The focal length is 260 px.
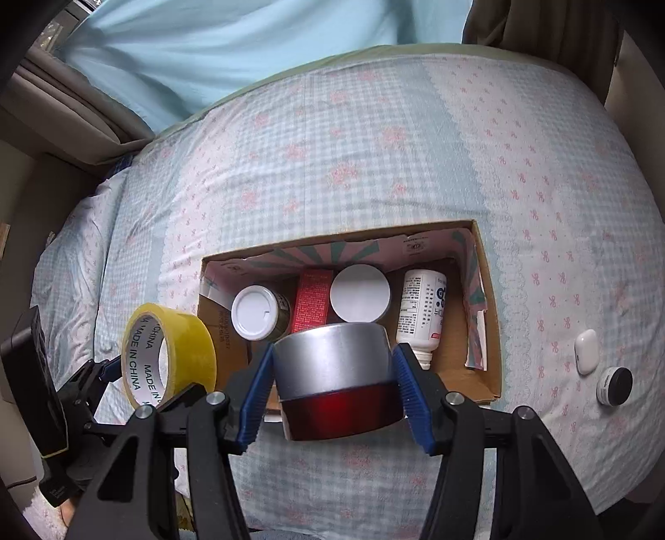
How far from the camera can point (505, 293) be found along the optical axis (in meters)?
0.264

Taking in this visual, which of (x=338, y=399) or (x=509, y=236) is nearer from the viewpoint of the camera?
(x=338, y=399)

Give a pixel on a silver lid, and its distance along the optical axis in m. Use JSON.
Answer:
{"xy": [336, 374], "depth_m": 0.088}

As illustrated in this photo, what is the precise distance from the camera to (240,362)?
0.317m

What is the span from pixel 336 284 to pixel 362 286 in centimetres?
2.9

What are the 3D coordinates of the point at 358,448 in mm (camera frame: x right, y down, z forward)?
(31, 210, 274)

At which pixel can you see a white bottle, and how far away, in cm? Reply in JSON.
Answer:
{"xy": [420, 312], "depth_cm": 24.9}

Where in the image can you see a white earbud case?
(586,351)

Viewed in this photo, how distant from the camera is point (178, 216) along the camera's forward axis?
0.465m

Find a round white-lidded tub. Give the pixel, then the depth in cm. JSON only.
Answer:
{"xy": [359, 293], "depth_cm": 28.0}

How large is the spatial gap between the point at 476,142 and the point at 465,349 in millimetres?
306

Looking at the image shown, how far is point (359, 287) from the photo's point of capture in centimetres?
28.1

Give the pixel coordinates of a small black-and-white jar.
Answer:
(616, 385)

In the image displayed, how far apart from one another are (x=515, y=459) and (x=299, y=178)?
415mm

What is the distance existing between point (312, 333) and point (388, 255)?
189mm

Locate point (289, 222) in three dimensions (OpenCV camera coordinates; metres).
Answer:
(-0.067, -0.091, 0.370)

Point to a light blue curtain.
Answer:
(249, 45)

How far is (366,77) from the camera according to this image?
1.286ft

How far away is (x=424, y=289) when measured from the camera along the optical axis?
9.93 inches

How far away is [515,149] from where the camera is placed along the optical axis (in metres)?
0.283

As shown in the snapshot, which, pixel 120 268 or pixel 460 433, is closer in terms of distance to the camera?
pixel 460 433

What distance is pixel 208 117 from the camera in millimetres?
512

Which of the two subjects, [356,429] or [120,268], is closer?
[356,429]
